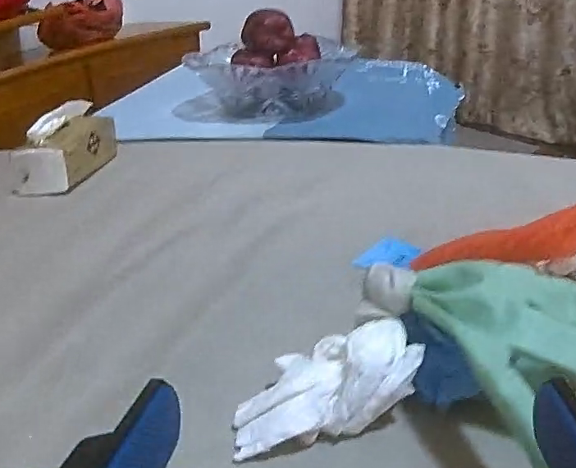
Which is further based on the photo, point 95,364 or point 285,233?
point 285,233

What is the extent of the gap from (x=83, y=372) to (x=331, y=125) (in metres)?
0.47

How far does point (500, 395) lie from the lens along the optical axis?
182 millimetres

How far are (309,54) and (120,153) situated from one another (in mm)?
311

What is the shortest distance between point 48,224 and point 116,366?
238 mm

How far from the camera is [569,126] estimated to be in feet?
6.45

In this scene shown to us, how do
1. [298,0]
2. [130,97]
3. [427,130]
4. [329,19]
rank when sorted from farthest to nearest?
[329,19]
[298,0]
[130,97]
[427,130]

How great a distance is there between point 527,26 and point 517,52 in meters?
0.13

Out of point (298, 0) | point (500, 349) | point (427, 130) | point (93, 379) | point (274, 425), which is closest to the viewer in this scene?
point (500, 349)

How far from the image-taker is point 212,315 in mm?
326

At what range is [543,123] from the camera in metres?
2.05

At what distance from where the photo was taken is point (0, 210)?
50.3cm

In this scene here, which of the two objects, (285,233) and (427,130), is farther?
(427,130)

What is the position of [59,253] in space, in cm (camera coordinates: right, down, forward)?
(-20.1, 1.5, 41.1)

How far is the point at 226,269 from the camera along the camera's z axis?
0.37 m

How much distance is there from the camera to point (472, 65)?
217.3 cm

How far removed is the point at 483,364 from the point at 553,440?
0.10 meters

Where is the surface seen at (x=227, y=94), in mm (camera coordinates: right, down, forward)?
(-89, -198, 697)

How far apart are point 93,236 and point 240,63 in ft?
1.28

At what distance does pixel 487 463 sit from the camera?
0.21 metres

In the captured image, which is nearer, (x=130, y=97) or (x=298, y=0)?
(x=130, y=97)

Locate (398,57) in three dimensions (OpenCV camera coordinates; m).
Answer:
(0.539, -0.898, 2.412)

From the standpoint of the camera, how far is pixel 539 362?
19.2 centimetres
